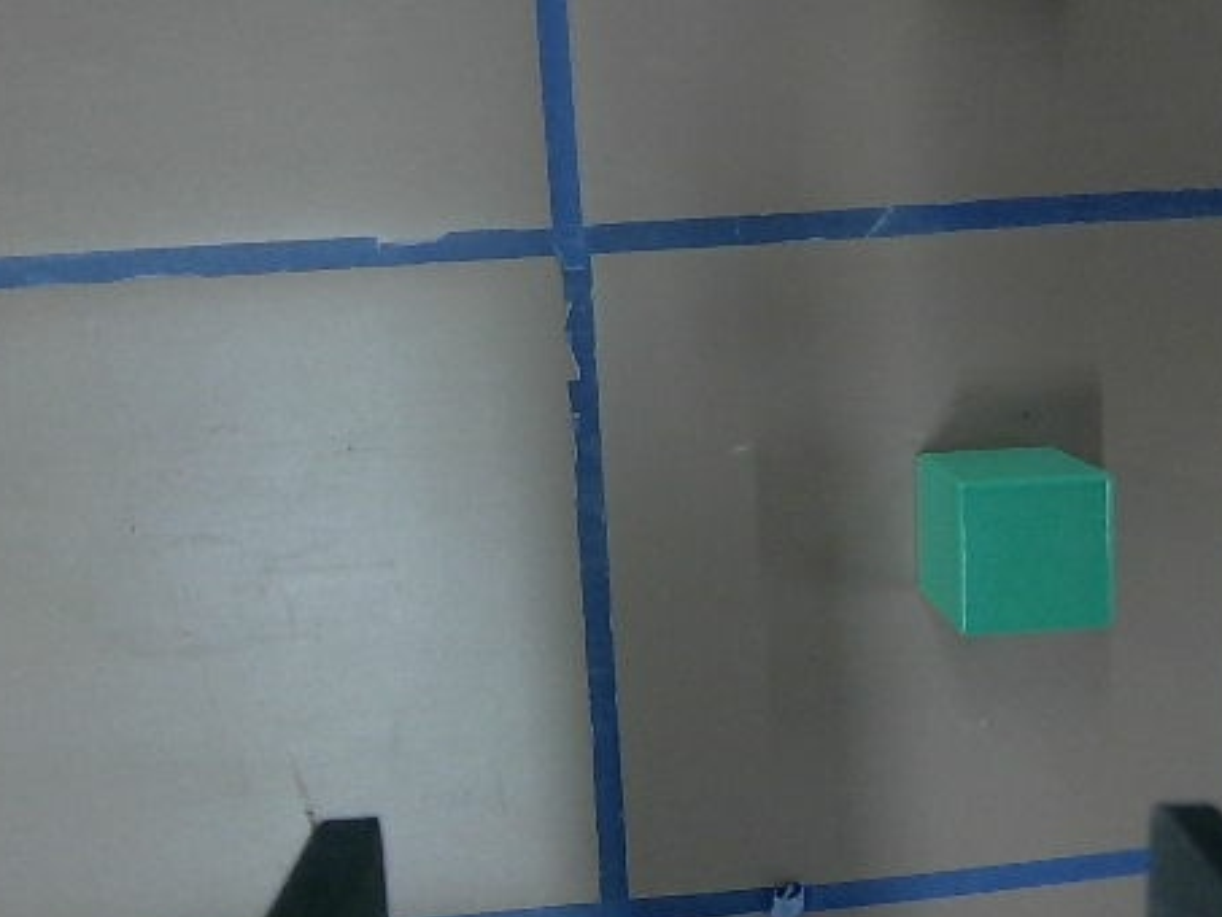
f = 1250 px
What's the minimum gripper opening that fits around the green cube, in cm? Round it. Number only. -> 6
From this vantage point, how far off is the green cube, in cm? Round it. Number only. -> 38
